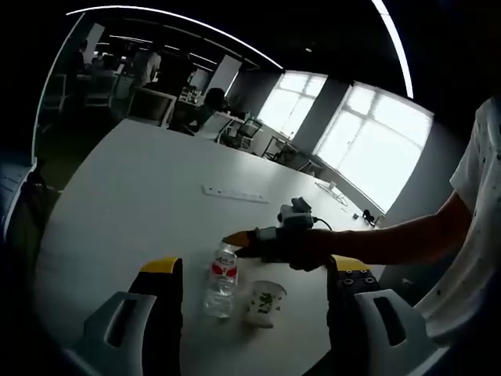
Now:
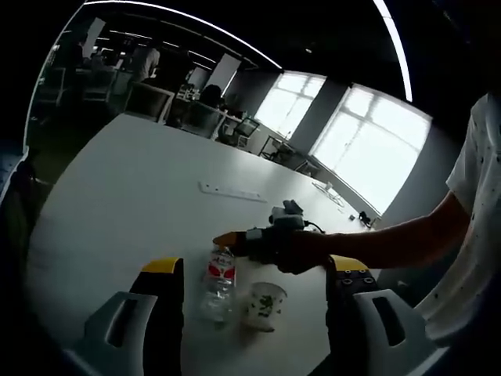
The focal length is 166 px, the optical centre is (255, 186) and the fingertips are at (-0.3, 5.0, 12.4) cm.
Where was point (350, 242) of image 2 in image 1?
[359, 239]
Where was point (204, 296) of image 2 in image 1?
[207, 294]
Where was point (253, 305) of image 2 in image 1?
[253, 303]
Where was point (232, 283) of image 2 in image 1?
[234, 282]
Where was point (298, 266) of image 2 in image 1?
[309, 264]
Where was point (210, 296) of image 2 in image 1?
[213, 294]
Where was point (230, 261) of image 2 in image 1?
[233, 261]
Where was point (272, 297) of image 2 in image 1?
[271, 294]
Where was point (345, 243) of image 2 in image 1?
[355, 240]
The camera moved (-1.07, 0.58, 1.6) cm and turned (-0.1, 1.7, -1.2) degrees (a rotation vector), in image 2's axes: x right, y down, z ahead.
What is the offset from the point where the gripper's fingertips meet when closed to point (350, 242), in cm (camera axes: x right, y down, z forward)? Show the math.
Match in image 1: (359, 239)
Lens distortion: too large to triangulate
Depth ≈ 25.0 cm
Right of the camera ≈ 17.1 cm
Down from the camera ≈ 10.0 cm
Offset = (right, down, depth) - fingertips = (17.1, 10.0, 25.0) - (-0.3, 5.0, 12.4) = (17.4, 5.0, 12.6) cm
Between the fingers? no
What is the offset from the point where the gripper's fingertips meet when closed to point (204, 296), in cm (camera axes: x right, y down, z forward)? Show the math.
Match in image 1: (207, 294)
Lens distortion: too large to triangulate
Depth ≈ 21.0 cm
Right of the camera ≈ -8.0 cm
Down from the camera ≈ 17.3 cm
Offset = (right, down, depth) - fingertips = (-8.0, 17.3, 21.0) - (-0.3, 5.0, 12.4) = (-7.7, 12.3, 8.6) cm
Between the fingers? no
